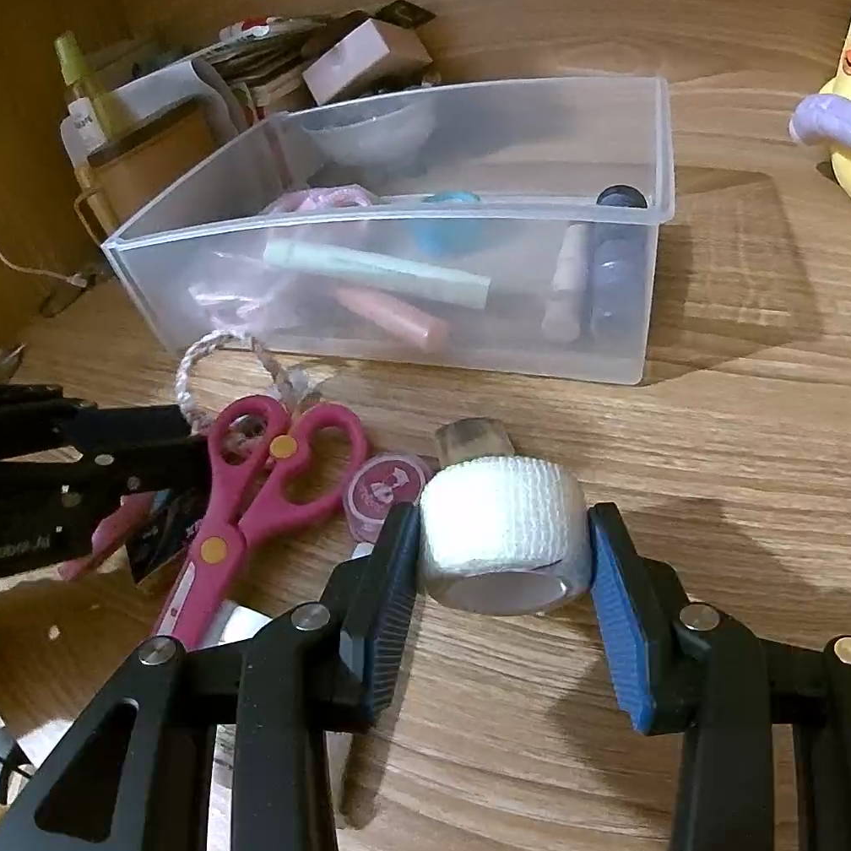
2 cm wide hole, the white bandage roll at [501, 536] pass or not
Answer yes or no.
no

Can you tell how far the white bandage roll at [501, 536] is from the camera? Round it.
The camera sees the white bandage roll at [501, 536] at a depth of 4 in.

